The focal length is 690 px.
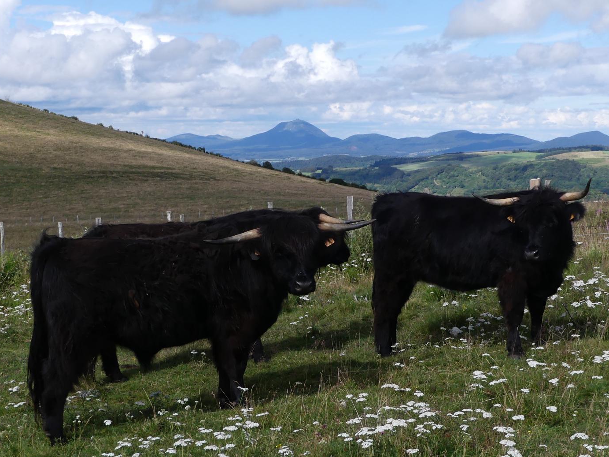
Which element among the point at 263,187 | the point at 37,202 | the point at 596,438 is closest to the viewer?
the point at 596,438

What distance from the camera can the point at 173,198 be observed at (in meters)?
53.1

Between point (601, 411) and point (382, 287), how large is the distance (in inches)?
150

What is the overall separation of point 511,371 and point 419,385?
987mm

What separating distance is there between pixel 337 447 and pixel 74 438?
8.21 feet

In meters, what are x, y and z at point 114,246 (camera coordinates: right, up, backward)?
(-1.82, -0.17, -6.61)

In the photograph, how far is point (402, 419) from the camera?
506cm

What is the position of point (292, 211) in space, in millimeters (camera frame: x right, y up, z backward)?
(-129, 187, -7504)

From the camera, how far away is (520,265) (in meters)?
8.13

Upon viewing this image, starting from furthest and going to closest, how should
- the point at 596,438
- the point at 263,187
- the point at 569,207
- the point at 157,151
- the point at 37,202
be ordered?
the point at 157,151
the point at 263,187
the point at 37,202
the point at 569,207
the point at 596,438

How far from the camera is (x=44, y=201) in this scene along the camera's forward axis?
163 feet

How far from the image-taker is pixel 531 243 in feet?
26.2

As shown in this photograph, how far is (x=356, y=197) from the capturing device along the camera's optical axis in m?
58.3

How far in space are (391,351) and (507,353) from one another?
1.50m

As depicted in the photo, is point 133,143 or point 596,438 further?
point 133,143

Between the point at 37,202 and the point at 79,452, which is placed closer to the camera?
the point at 79,452

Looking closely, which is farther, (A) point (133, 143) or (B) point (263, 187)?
(A) point (133, 143)

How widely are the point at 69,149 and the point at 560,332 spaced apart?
212 feet

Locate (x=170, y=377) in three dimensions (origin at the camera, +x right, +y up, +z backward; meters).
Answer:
(-1.63, -1.81, -8.39)

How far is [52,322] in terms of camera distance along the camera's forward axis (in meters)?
6.24

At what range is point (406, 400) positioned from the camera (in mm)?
6268

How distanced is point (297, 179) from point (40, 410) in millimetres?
64600

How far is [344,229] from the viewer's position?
7731 millimetres
